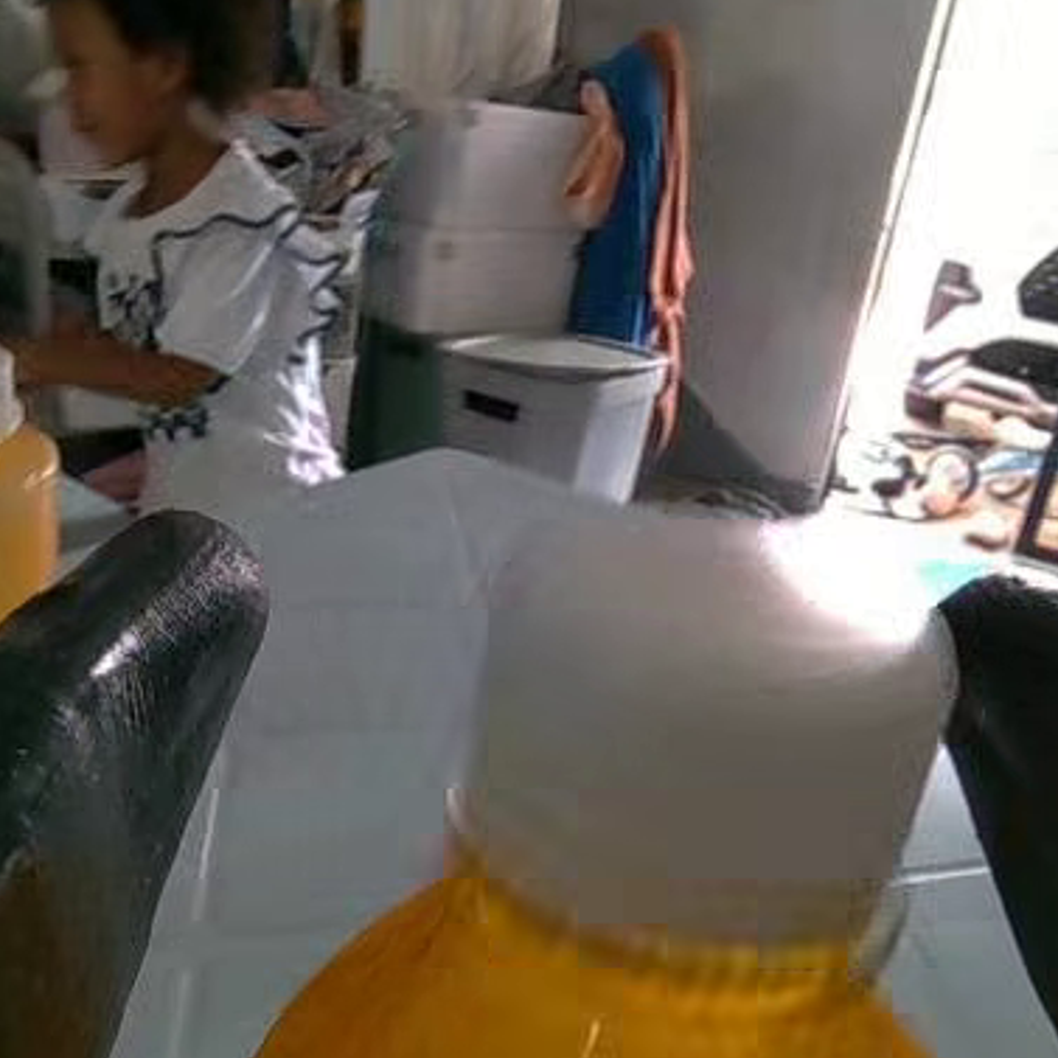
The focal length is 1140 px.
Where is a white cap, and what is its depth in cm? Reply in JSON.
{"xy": [717, 697], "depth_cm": 7.8}
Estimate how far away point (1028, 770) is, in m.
0.085
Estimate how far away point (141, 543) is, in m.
0.093
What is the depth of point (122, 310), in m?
1.118
